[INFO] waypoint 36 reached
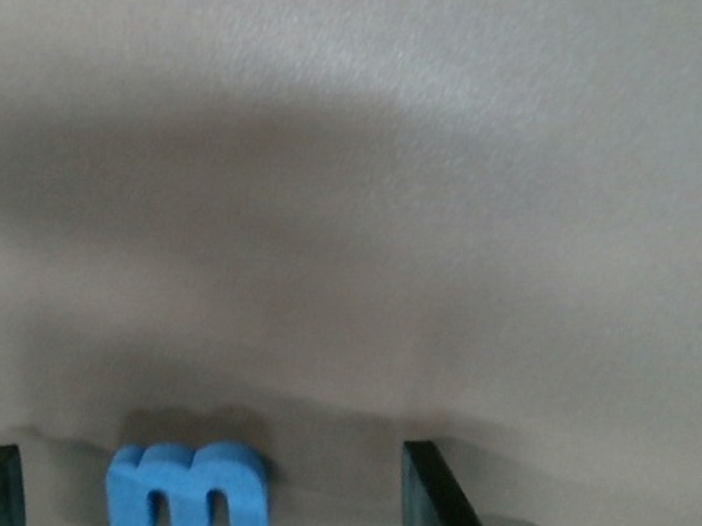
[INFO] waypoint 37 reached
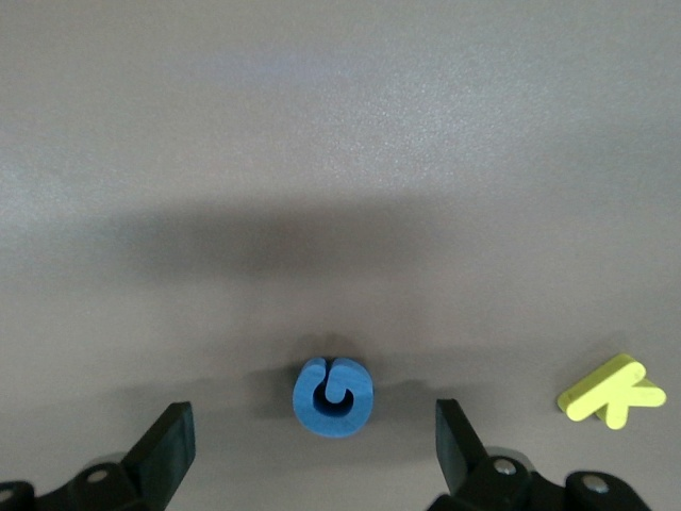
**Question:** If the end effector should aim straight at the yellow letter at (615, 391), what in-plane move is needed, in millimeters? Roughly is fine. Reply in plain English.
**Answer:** Depth aside, aligning with the yellow letter at (615, 391) needs a move of 114 millimetres right and 10 millimetres up.

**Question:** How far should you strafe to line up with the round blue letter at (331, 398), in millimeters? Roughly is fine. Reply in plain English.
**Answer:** Relative to the jaws, the side-to-side position of the round blue letter at (331, 398) is 6 millimetres right.

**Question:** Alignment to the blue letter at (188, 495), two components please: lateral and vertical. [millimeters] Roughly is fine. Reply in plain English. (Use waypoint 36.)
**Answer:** Depth aside, aligning with the blue letter at (188, 495) needs a move of 5 millimetres left and 1 millimetre down.

